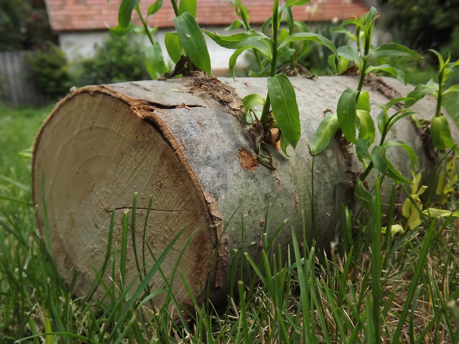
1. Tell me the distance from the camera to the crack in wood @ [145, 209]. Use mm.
542 mm
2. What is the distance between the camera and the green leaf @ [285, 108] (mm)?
502 mm
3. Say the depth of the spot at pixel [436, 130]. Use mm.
639 mm
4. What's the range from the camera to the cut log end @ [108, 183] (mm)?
572 mm
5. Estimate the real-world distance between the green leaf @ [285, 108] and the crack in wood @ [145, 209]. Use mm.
166 mm
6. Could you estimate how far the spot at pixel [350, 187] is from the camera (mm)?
585 mm
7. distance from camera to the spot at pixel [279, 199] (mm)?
530 mm
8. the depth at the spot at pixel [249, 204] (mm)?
512 mm
